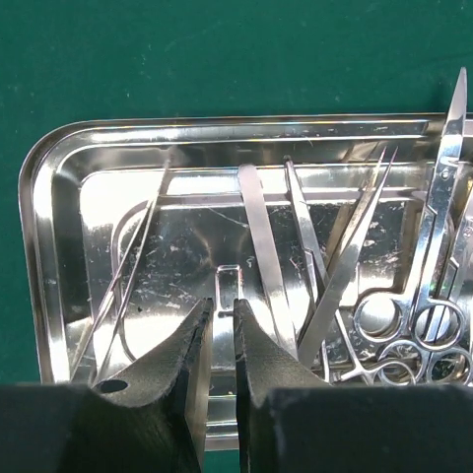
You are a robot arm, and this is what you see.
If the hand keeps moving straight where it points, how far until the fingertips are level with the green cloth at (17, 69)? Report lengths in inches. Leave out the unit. 3.6
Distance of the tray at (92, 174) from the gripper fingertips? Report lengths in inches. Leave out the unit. 3.6
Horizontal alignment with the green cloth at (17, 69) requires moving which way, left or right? left
